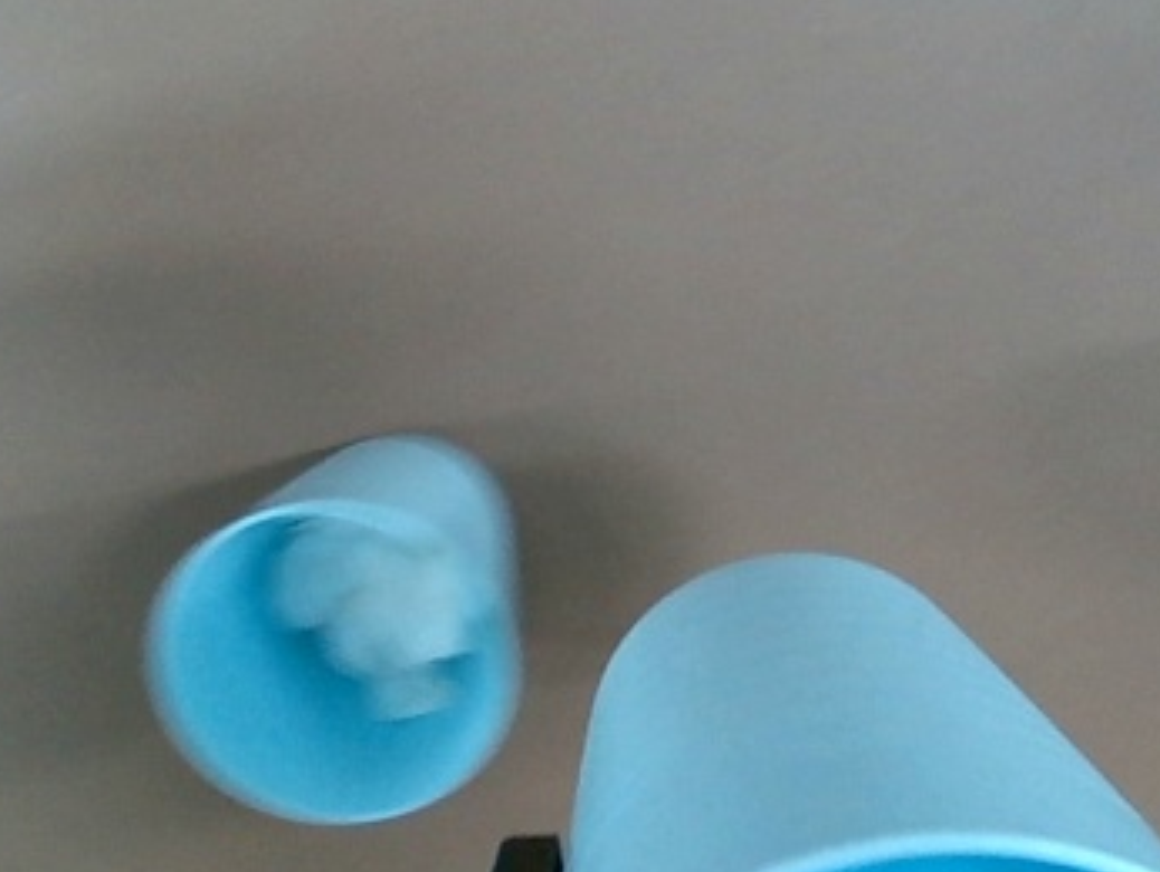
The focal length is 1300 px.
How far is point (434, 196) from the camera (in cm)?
33.2
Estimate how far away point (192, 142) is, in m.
0.328
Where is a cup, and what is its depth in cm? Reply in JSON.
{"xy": [330, 638], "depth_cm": 32.4}
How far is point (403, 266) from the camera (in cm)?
33.7
